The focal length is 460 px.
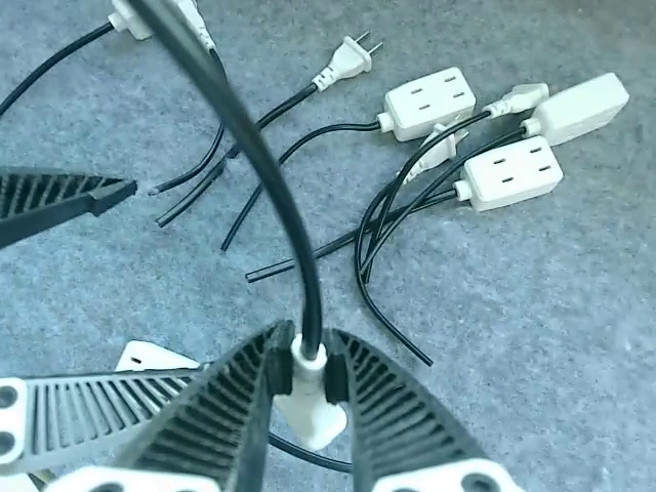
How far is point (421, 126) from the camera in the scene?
27.2 cm

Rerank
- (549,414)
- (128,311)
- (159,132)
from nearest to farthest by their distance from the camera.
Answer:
(549,414) < (128,311) < (159,132)

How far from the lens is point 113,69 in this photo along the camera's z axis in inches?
12.21

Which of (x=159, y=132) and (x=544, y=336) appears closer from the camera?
(x=544, y=336)

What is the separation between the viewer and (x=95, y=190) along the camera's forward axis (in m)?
0.150

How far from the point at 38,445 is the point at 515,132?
0.261m

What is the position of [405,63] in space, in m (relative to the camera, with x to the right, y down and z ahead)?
(0.044, -0.120, 0.301)

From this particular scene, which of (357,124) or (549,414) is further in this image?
(357,124)

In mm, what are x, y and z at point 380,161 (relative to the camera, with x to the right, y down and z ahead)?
(26, -53, 284)

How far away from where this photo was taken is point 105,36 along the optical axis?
1.042 ft

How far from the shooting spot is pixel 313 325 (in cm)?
11.1

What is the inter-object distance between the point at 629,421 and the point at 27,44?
441mm

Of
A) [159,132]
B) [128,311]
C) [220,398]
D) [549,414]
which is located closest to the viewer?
[220,398]

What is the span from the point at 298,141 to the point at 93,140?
0.133m

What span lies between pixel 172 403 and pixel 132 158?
0.239m

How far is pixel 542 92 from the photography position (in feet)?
0.880

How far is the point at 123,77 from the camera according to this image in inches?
12.12

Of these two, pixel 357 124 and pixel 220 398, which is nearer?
pixel 220 398

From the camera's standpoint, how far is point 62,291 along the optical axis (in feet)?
0.888

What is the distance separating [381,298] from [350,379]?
0.160 meters

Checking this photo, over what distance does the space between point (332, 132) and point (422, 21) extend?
0.101 m

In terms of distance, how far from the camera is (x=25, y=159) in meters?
0.295

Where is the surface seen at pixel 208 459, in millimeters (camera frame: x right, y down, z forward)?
(-22, 36, 79)
